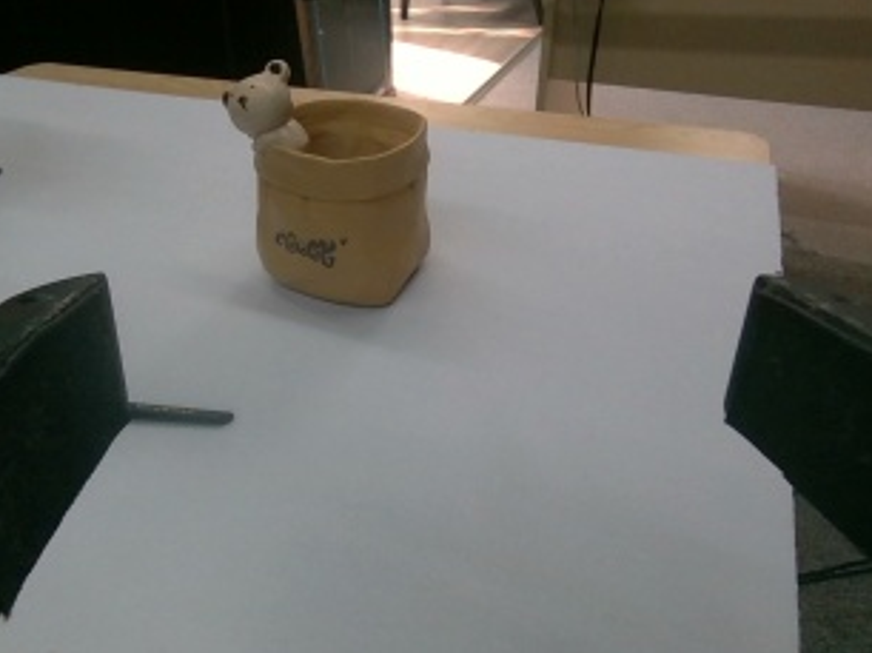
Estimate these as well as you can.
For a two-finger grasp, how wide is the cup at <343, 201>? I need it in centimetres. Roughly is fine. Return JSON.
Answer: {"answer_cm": 8}
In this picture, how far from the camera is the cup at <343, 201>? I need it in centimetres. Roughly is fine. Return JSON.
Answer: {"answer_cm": 26}
